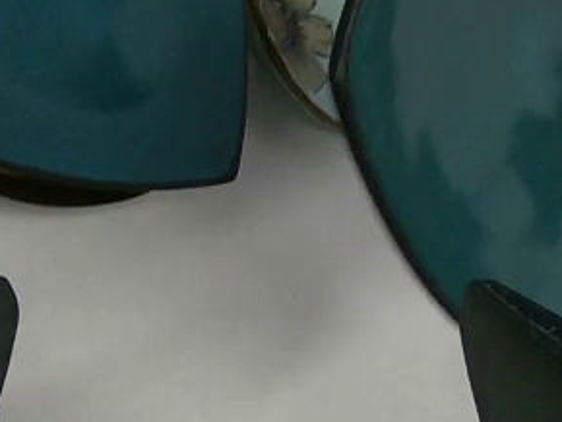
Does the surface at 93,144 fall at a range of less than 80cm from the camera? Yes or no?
yes

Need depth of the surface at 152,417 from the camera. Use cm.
about 40.5cm

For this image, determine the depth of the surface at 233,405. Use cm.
about 43.7cm

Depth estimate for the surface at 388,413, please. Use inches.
about 20.2in

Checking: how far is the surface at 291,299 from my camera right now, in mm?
about 475mm

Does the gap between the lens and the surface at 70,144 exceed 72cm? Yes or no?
no

